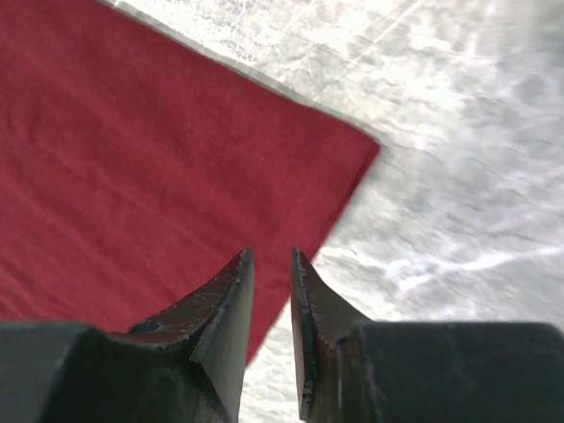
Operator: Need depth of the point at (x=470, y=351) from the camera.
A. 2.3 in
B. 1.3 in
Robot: B
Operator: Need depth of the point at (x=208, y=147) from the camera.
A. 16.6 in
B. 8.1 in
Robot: B
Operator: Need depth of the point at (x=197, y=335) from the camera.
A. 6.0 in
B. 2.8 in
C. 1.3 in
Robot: B
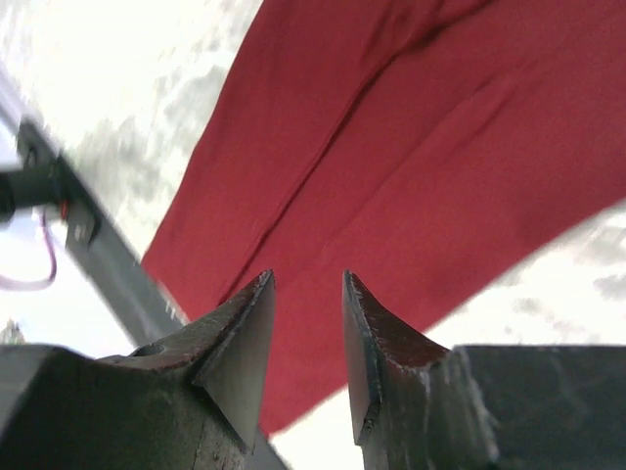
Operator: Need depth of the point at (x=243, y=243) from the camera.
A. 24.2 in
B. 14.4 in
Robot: B
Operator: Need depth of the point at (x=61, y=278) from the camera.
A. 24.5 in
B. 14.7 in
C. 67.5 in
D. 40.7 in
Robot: A
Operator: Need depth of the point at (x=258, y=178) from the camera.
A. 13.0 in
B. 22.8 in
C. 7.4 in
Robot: A
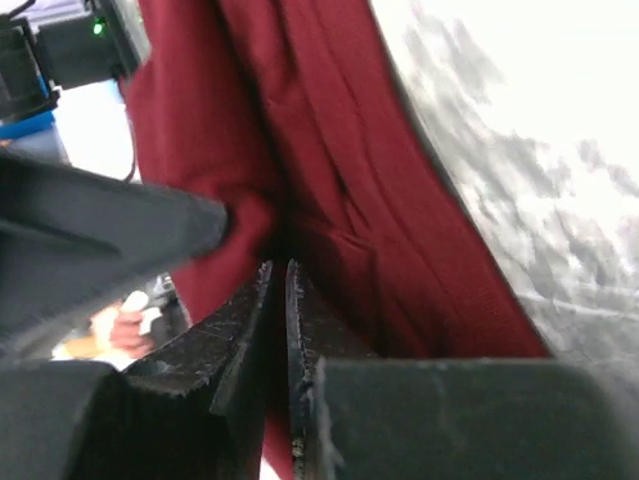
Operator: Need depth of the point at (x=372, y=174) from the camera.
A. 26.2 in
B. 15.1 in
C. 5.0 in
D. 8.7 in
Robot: C
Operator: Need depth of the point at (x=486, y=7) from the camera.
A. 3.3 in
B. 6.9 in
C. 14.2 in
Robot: A
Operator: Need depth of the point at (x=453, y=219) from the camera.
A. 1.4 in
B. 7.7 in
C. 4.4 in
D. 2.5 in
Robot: C
